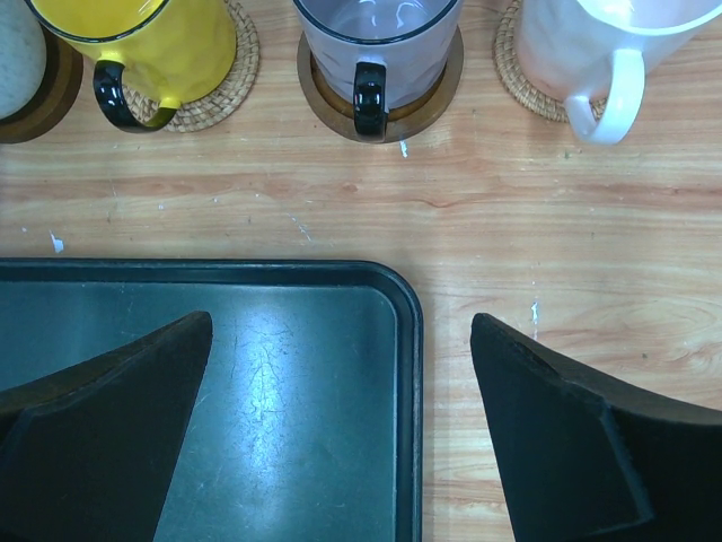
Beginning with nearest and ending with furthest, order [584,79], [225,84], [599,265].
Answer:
[584,79]
[599,265]
[225,84]

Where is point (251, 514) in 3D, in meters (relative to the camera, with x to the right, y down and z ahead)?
(-0.070, 0.160, 0.284)

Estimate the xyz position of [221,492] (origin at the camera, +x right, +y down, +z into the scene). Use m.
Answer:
(-0.090, 0.148, 0.286)

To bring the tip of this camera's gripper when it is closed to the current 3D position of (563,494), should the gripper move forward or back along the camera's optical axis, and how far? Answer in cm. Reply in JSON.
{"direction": "back", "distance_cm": 6.4}

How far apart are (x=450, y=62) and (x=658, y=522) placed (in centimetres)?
27.9

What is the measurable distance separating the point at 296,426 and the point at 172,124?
0.726 ft

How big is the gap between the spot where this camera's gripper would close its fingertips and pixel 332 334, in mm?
140

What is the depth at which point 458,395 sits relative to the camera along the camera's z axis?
0.915ft

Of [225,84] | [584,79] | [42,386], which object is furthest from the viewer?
[225,84]

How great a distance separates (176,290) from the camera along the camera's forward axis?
0.30m

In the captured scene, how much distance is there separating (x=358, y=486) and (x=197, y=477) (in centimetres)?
10.7

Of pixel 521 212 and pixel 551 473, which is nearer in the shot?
pixel 551 473

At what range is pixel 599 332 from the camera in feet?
0.90

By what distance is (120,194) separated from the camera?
0.31 m

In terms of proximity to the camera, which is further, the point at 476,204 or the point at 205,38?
the point at 476,204

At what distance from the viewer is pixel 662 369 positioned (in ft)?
0.88

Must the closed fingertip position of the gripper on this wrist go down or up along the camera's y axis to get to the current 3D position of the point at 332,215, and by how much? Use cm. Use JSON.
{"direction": "up", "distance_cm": 5.5}

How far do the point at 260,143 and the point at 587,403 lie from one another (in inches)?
10.67

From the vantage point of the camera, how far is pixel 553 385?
0.293 feet

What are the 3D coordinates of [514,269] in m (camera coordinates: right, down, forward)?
(0.101, 0.001, 0.281)

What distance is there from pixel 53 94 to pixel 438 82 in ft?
0.88

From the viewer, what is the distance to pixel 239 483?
28.6 centimetres

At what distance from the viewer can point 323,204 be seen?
0.29 metres

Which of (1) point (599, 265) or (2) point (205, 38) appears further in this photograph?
(1) point (599, 265)

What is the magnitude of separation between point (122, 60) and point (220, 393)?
0.20m

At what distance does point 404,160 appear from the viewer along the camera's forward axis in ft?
0.96

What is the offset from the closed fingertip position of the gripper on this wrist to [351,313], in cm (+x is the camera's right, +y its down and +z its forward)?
(0.2, 1.0, 13.7)
